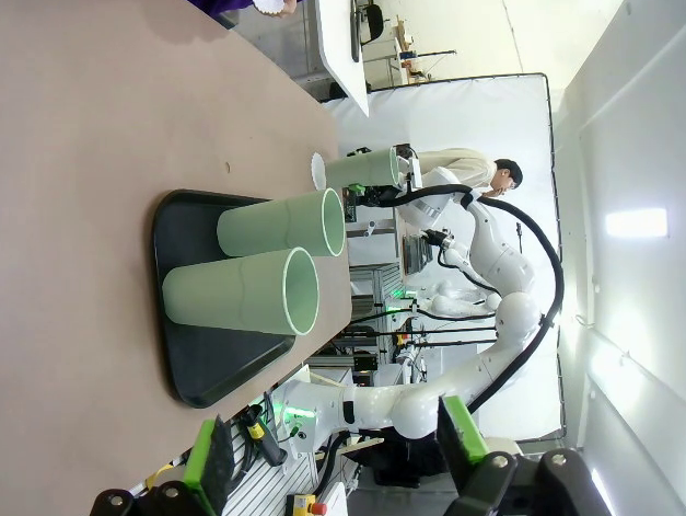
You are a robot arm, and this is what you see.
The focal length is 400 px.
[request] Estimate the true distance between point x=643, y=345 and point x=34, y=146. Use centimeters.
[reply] 351.1 cm
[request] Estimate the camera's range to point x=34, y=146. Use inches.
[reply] 9.6 in
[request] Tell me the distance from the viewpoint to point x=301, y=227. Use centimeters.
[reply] 47.9 cm
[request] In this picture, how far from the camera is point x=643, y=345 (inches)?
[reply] 96.2 in
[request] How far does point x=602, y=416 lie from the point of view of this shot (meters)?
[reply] 2.989 m
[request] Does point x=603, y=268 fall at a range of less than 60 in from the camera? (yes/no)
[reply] no
